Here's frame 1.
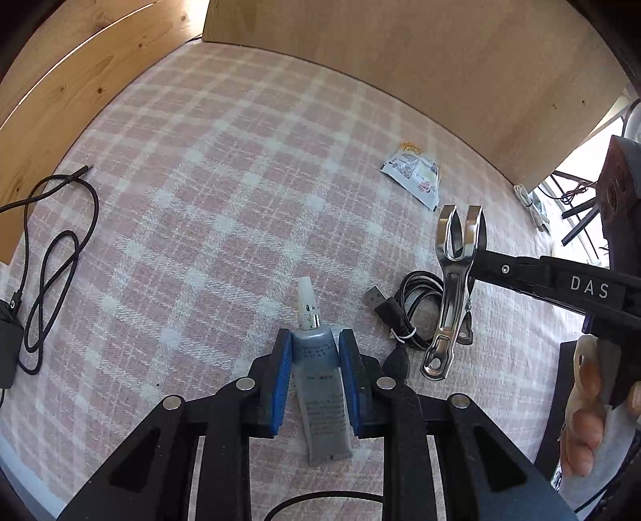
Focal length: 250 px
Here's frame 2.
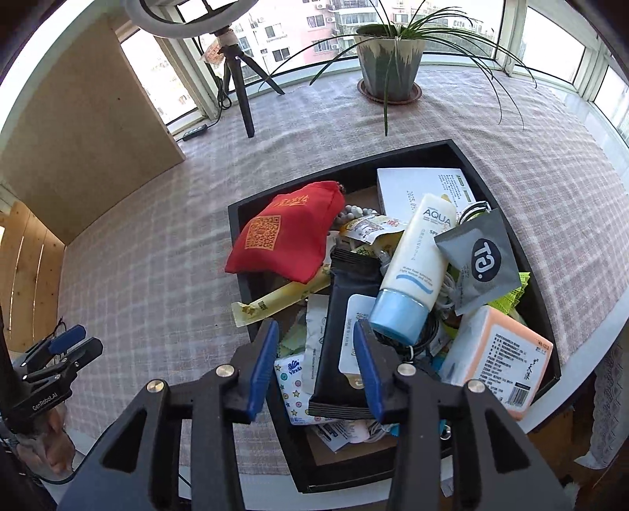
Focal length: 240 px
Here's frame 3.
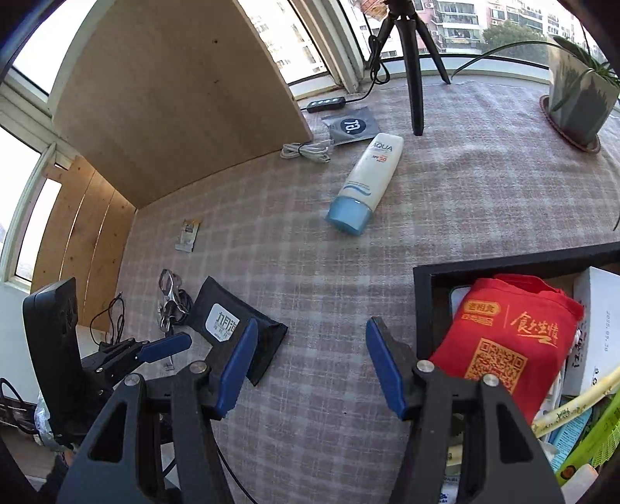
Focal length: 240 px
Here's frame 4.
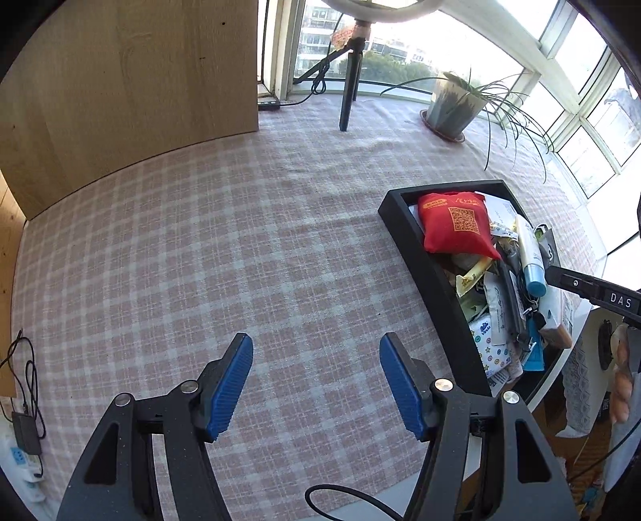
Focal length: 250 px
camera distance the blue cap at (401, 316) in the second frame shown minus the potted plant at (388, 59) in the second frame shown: -10.5 cm
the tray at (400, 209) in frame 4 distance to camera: 27.5 cm
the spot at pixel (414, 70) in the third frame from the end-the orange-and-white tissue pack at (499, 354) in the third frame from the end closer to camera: the orange-and-white tissue pack at (499, 354) in the third frame from the end
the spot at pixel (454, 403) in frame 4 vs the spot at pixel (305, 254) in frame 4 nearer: the spot at pixel (454, 403) in frame 4
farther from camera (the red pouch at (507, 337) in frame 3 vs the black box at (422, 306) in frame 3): the black box
